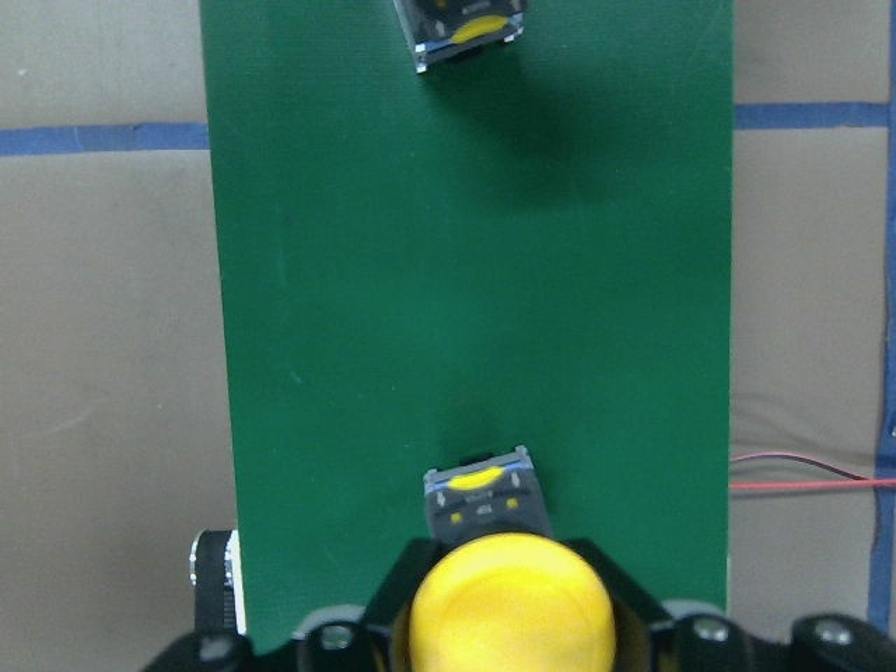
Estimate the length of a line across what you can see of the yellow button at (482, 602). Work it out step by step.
Real size ~ 3.9 cm
Opposite edges: (413, 602), (609, 602)
Size in pixels = 609 - 413 = 196 px
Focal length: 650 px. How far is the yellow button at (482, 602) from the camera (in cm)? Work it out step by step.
Distance from the camera = focal length * real size / size in pixels = 650 * 3.9 / 196 = 12.9 cm
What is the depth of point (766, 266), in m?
0.262
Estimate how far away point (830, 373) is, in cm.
26.8
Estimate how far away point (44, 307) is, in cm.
25.9
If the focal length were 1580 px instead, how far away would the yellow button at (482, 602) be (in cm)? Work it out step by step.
Distance from the camera = focal length * real size / size in pixels = 1580 * 3.9 / 196 = 31.4 cm
